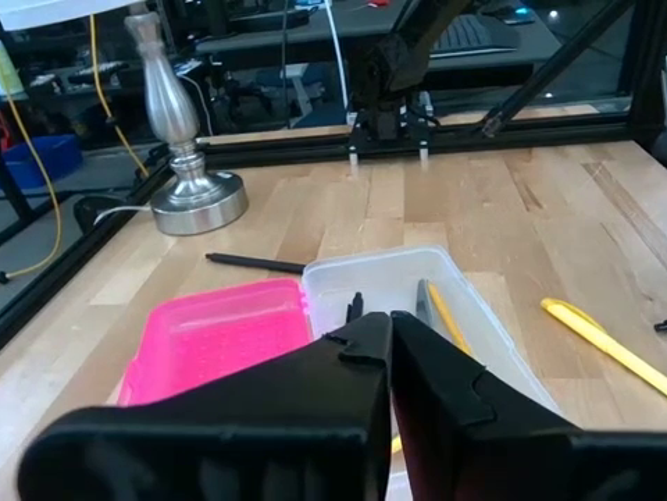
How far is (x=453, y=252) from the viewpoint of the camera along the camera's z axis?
47.4 cm

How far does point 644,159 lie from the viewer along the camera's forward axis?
1.985 feet

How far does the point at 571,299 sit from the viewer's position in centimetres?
39.1

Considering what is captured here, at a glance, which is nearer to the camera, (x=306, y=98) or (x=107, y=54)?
(x=107, y=54)

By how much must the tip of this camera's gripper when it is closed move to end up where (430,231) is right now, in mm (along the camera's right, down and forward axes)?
(100, -42, 406)

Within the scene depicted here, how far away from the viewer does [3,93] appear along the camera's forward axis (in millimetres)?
2137

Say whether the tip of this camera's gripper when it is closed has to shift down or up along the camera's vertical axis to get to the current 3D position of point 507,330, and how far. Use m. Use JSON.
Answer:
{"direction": "down", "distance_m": 0.046}

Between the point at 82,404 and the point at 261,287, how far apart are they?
0.174 metres

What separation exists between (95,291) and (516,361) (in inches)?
17.14

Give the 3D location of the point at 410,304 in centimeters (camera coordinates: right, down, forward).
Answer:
(7.1, 4.9, 41.5)

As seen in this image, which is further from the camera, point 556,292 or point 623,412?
point 556,292

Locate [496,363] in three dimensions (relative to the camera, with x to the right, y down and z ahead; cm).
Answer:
(11.8, 8.2, 32.2)

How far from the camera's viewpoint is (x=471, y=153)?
69.3 centimetres

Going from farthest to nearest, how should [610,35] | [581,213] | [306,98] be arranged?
1. [306,98]
2. [610,35]
3. [581,213]

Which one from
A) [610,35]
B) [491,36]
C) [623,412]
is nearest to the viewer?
[623,412]

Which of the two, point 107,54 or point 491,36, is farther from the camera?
point 107,54

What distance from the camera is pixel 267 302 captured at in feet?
1.373

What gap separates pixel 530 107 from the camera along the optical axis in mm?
781

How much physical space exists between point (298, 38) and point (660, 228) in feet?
2.656

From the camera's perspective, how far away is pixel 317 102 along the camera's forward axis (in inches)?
96.80

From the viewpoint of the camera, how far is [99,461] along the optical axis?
0.117ft

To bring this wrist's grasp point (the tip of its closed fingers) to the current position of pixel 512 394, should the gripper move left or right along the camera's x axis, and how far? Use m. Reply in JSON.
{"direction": "right", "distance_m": 0.016}

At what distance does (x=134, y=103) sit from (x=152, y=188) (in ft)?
5.767

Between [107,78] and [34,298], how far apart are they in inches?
72.27

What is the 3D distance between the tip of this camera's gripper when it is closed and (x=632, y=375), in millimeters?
299

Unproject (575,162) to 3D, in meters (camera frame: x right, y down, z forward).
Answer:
(0.337, -0.123, 0.622)

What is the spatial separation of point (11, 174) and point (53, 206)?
0.307 metres
